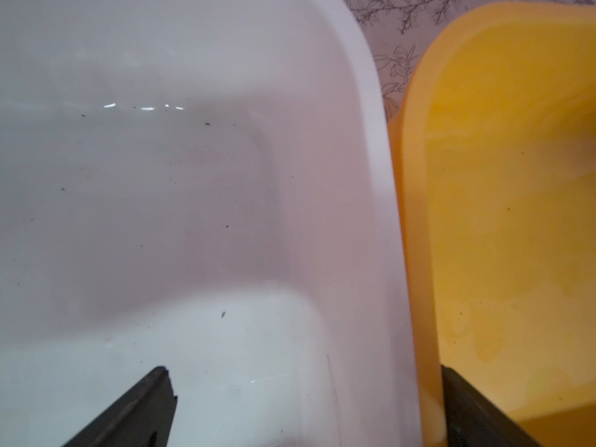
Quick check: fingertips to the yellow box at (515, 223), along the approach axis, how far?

0.086 m

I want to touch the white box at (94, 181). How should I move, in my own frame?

Left 0.098 m / up 0.046 m / forward 0.057 m

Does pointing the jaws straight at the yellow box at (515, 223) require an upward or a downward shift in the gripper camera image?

Up

